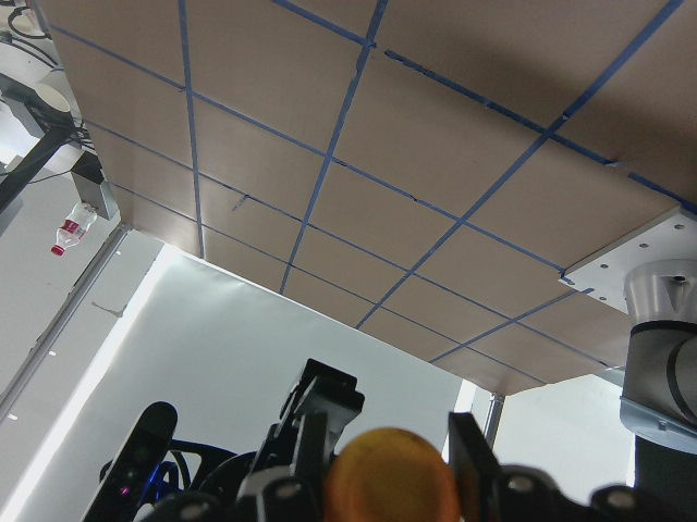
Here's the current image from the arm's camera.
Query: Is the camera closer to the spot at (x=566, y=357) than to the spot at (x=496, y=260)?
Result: No.
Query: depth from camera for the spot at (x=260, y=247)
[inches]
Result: 47.8
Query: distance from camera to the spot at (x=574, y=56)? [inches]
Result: 20.1
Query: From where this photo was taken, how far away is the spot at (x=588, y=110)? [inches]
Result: 22.0
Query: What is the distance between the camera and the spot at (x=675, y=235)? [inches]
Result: 26.0
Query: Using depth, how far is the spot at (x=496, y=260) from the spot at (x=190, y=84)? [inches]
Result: 22.8
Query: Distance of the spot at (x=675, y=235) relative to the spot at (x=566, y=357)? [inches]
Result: 20.9
